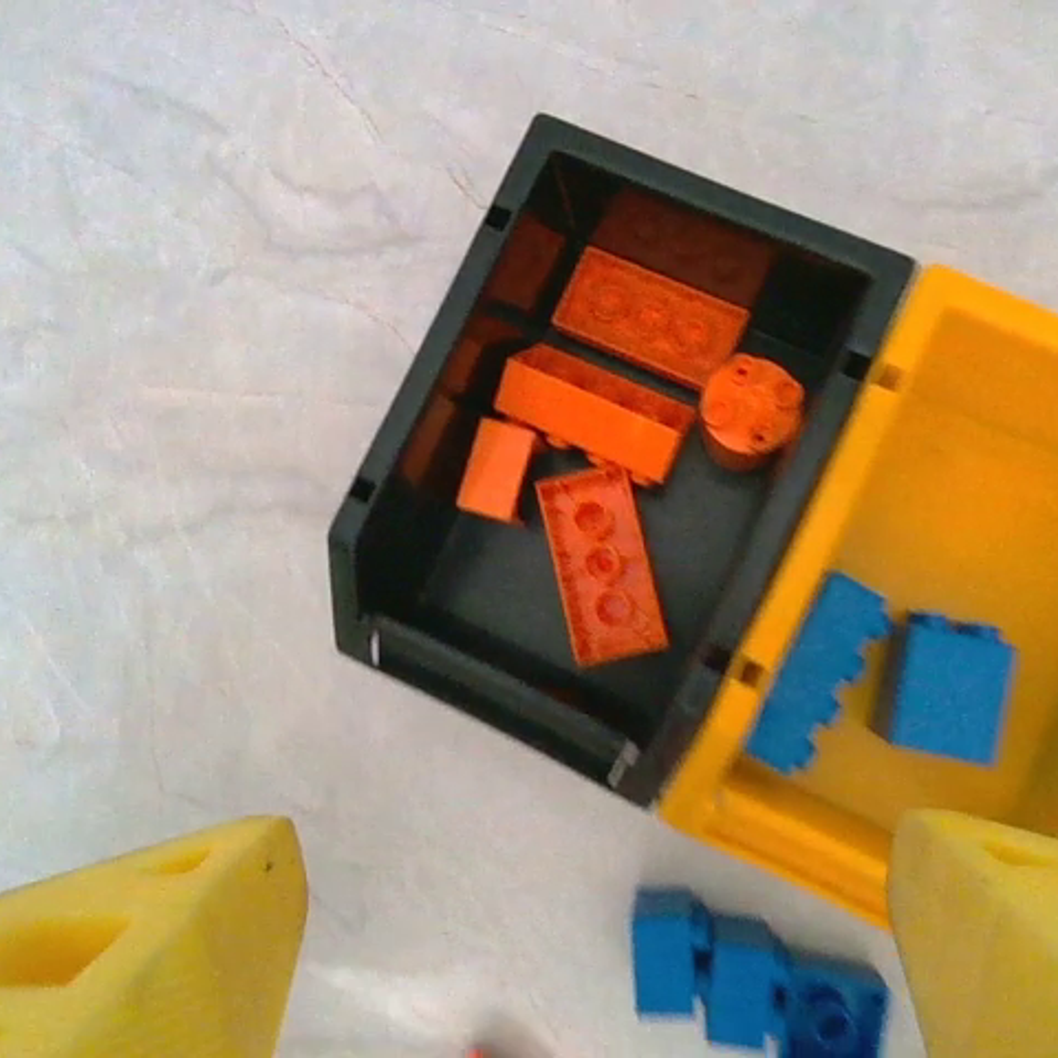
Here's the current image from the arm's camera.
<question>In the wrist camera image, does the orange brick at pixel [629, 428] need to be moved right or left to be at the blue brick at pixel [948, 671]?</question>
<answer>Right.</answer>
<question>Compared to the blue brick at pixel [948, 671], is the small orange-red studded plastic brick at pixel [591, 512] more to the left or to the right in this photo?</question>
<answer>Left.</answer>
<question>To drag the blue brick at pixel [948, 671] across to the orange brick at pixel [629, 428], does it go up or down in the image?</question>
<answer>Up.</answer>
<question>Does the small orange-red studded plastic brick at pixel [591, 512] exceed the width that fits between gripper fingers opened to 20 mm?</question>
<answer>Yes.</answer>
<question>In the image, does the small orange-red studded plastic brick at pixel [591, 512] appear up or down from the blue brick at pixel [948, 671]?</question>
<answer>Up.</answer>
